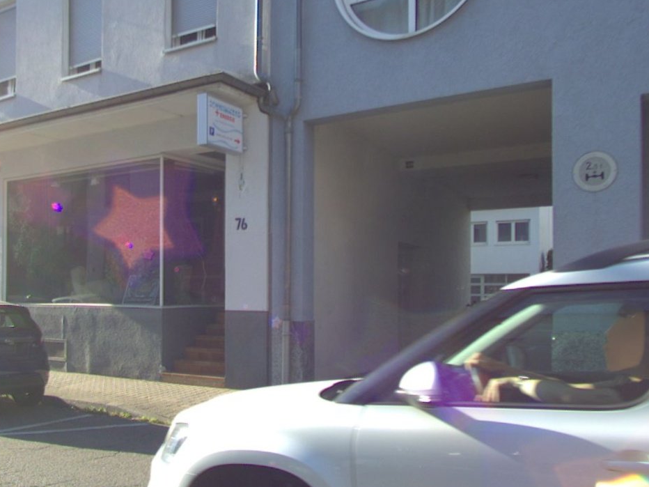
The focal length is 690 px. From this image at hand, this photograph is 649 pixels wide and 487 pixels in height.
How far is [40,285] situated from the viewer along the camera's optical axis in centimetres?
1230

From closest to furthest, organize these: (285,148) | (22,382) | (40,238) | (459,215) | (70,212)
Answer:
(22,382)
(285,148)
(40,238)
(70,212)
(459,215)

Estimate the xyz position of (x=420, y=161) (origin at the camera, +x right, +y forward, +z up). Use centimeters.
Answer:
(173, 1360, 146)

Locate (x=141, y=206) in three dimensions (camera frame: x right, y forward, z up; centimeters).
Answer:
(-384, 1422, 77)

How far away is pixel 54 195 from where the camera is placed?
39.4ft

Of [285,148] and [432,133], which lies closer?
[285,148]

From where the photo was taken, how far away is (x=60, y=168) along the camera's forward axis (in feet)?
37.9

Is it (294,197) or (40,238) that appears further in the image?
(40,238)

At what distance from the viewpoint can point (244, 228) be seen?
9724 millimetres

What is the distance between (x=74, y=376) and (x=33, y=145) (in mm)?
3841

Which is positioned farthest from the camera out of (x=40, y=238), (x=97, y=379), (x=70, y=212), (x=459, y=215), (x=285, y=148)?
(x=459, y=215)

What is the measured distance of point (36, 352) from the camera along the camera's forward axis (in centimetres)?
837

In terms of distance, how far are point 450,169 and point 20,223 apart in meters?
8.15

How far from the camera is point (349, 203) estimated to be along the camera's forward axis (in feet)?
38.2

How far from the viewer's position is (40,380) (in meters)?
8.34

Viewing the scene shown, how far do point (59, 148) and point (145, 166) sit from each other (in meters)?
1.95

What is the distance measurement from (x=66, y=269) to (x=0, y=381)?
16.9ft

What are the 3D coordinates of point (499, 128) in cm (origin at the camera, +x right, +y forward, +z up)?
(254, 1105, 165)

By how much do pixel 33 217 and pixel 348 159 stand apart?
5.87 meters

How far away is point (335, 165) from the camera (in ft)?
36.5

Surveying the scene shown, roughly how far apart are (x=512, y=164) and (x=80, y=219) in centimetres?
897

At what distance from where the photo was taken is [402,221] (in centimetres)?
1448
